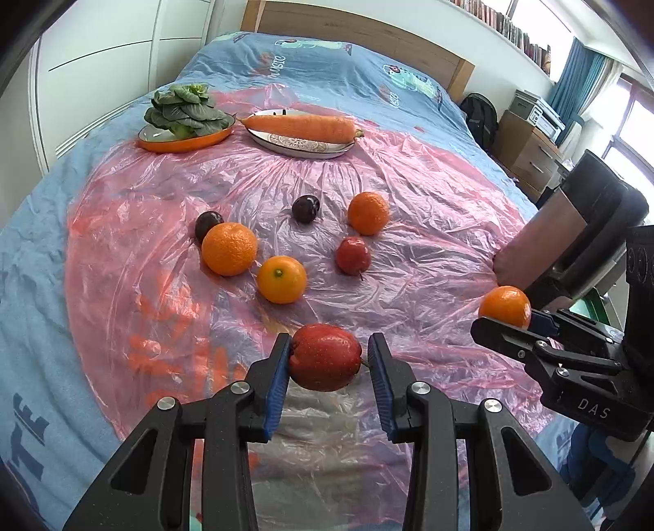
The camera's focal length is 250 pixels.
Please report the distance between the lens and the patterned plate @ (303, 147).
roughly 34.2 cm
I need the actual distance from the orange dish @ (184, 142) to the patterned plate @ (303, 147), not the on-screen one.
roughly 17.8 cm
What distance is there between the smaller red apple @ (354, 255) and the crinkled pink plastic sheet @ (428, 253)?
roughly 10.4 cm
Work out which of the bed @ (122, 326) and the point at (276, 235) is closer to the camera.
the bed @ (122, 326)
